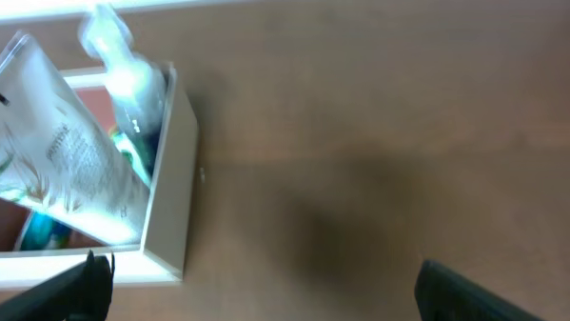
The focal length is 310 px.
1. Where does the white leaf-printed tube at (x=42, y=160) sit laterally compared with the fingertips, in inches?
Left: 4.5 inches.
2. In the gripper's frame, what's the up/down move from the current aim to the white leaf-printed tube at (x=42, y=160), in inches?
Up: 0.4 inches.
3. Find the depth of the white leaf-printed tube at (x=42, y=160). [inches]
Approx. 6.2 inches.
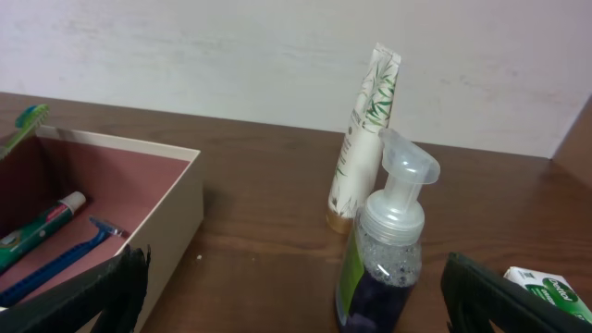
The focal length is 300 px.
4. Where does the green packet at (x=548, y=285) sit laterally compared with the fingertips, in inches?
Right: 9.5 inches.
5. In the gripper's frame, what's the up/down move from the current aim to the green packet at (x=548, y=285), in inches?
Down: 5.9 inches.
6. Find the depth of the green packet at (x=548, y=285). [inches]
Approx. 11.2 inches.
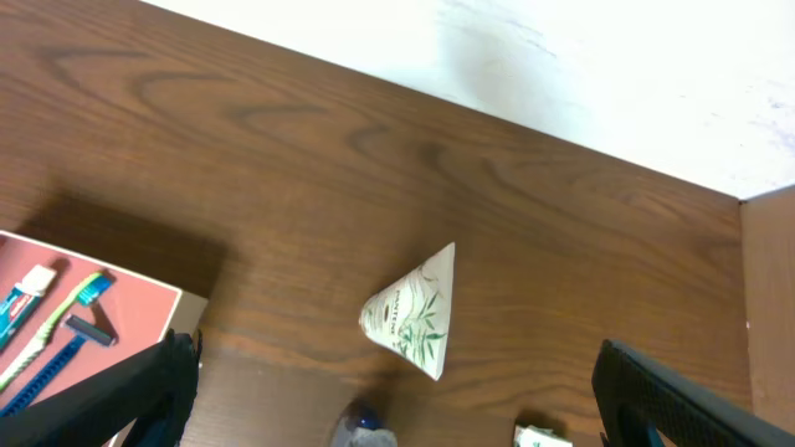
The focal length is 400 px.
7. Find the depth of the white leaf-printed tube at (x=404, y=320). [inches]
Approx. 10.5 inches.
